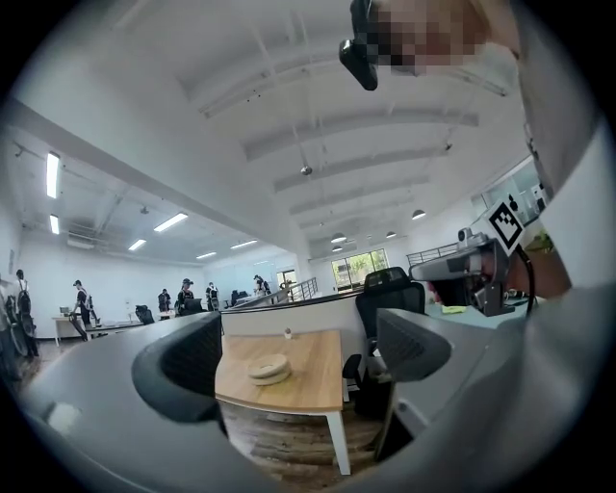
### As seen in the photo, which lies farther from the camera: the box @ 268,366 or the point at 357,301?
the point at 357,301

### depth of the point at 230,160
78.5 inches

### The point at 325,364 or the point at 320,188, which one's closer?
the point at 325,364

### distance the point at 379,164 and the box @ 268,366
178.4 inches

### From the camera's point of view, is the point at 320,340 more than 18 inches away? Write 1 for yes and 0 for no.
1

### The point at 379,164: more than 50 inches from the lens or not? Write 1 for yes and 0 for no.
1

